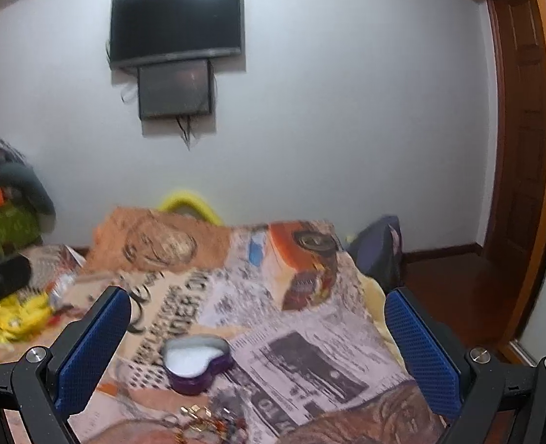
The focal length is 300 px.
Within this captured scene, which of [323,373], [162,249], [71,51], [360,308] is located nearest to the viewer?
[323,373]

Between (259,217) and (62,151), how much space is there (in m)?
1.26

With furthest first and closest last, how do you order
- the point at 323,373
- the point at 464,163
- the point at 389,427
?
the point at 464,163
the point at 323,373
the point at 389,427

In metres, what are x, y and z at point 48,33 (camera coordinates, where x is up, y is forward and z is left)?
(1.154, 1.199, 1.372)

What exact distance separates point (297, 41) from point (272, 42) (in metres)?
0.14

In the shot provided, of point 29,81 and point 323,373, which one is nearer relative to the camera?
point 323,373

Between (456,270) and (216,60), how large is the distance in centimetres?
198.6

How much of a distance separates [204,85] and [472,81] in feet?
5.68

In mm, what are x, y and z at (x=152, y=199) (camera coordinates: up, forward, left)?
(123, 1611, 677)

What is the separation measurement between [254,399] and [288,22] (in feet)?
5.45

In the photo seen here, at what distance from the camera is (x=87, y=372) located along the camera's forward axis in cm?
7.2

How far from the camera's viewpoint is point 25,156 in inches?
55.73

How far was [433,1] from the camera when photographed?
1362 millimetres

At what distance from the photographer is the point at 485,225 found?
183.7 centimetres

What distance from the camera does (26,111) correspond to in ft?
4.38

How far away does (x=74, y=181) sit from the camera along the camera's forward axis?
4.992 ft

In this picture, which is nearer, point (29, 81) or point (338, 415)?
point (338, 415)

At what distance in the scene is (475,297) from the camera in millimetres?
1485

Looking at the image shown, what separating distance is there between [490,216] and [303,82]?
5.222 ft

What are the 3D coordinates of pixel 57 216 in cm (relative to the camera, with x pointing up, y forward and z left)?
(1.7, 157.2, 136.2)

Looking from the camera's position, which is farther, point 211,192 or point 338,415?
point 211,192

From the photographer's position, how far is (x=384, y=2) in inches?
53.56

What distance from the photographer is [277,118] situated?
153.9 cm
